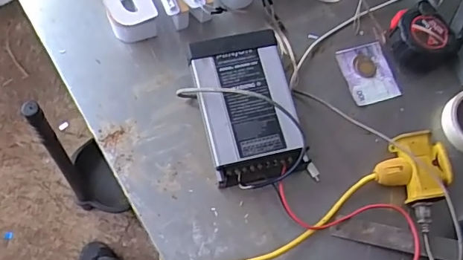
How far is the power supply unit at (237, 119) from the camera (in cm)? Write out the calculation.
Endpoints: (229, 35), (265, 180)
Actual size ≈ 18.4 cm
Size in the image = sqrt((265 - 229)^2 + (180 - 35)^2) = 149 px
Focal length ≈ 460 px
Distance from the camera = focal length * actual size / size in the image = 460 * 18.4 / 149 = 56.8 cm
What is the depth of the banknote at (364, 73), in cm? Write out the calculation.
Endpoints: (354, 46), (379, 101)
Actual size ≈ 8.3 cm
Size in the image = sqrt((379 - 354)^2 + (101 - 46)^2) = 60 px
Distance from the camera = focal length * actual size / size in the image = 460 * 8.3 / 60 = 63.6 cm
